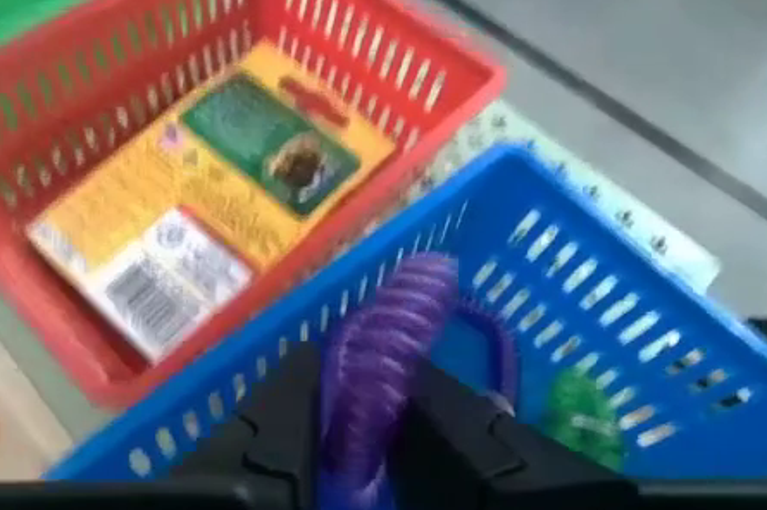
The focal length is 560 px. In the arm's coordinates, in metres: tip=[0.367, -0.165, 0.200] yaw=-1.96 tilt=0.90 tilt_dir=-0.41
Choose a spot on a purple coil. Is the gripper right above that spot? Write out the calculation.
Purple coil: pixel (386, 336)
Going straight down, the gripper lands at: (318, 503)
Gap right in the picture ≈ 0.004 m
Gap up in the picture ≈ -0.001 m
Picture right, in the arm's axes = (cos(yaw), sin(yaw)) = (cos(-1.96), sin(-1.96)) = (-0.379, -0.925)
Picture up, in the arm's axes = (-sin(yaw), cos(yaw)) = (0.925, -0.379)
Move = gap right · picture right + gap up · picture up = 0.004 · (-0.379, -0.925) + (-0.001) · (0.925, -0.379) = (-0.002, -0.003) m
New position = tip + move = (0.367, -0.165) + (-0.002, -0.003) = (0.365, -0.168) m
Length of the move = √((-0.002)² + (-0.003)²) = 0.004 m
Lined up (within 0.02 m)? 0.004 < 0.02, so yes
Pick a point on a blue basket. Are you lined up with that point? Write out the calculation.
Blue basket: pixel (728, 414)
Going straight down, the gripper lands at: (318, 503)
Gap right in the picture ≈ 0.099 m
Gap up in the picture ≈ -0.002 m
Picture right, in the arm's axes = (cos(yaw), sin(yaw)) = (cos(-1.96), sin(-1.96)) = (-0.379, -0.925)
Picture up, in the arm's axes = (-sin(yaw), cos(yaw)) = (0.925, -0.379)
Move = gap right · picture right + gap up · picture up = 0.099 · (-0.379, -0.925) + (-0.002) · (0.925, -0.379) = (-0.039, -0.091) m
New position = tip + move = (0.367, -0.165) + (-0.039, -0.091) = (0.328, -0.256) m
Length of the move = √((-0.039)² + (-0.091)²) = 0.099 m
Lined up (within 0.02 m)? 0.099 ≥ 0.02, so no
